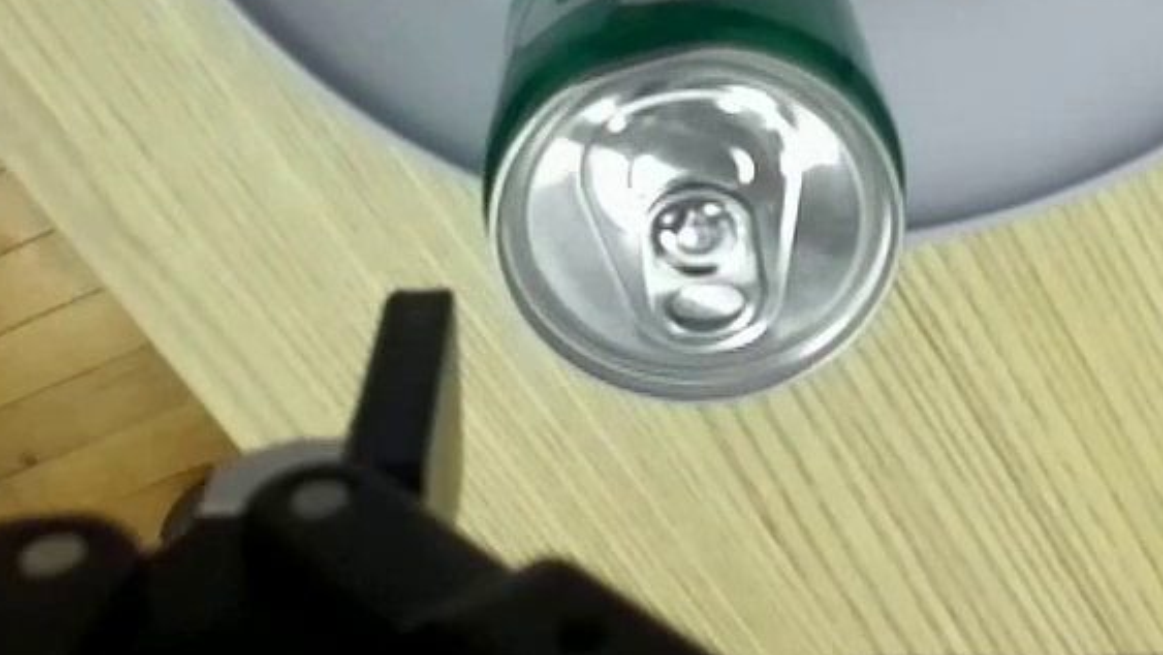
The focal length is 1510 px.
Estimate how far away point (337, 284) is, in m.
0.326
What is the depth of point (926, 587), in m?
0.353
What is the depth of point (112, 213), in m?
0.321
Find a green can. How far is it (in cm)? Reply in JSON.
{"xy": [693, 149], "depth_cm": 19.0}
